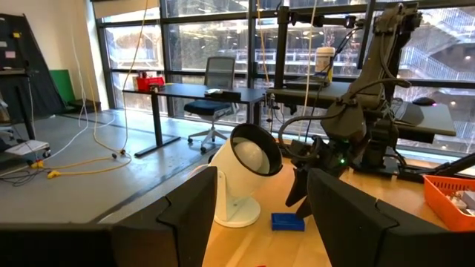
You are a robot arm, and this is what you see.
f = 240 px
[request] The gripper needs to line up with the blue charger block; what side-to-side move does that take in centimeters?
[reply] Right 8 cm.
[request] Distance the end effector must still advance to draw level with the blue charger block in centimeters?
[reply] ~28 cm.
